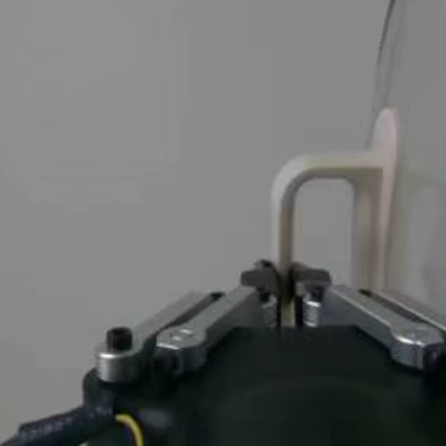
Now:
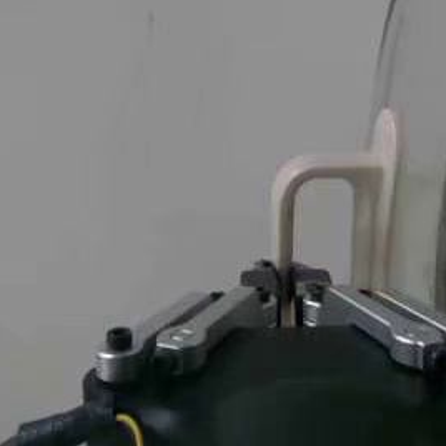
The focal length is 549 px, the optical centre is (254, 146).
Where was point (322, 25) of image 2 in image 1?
out of view
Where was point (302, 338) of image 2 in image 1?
on the gripper
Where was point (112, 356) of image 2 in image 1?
on the gripper
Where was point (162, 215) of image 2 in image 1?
out of view
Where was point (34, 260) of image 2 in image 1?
out of view
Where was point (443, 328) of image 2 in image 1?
on the gripper
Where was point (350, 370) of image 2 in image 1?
on the gripper
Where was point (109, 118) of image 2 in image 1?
out of view
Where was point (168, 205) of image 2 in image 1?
out of view
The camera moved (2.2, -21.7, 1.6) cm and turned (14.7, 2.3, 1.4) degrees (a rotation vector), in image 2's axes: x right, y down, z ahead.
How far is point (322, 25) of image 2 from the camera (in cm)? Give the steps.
In image 1: out of view, so can't triangulate
Depth by eye ≈ 52.6 cm
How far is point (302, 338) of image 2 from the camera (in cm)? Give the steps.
In image 1: it moves with the camera, so can't triangulate
Depth by eye ≈ 16.3 cm
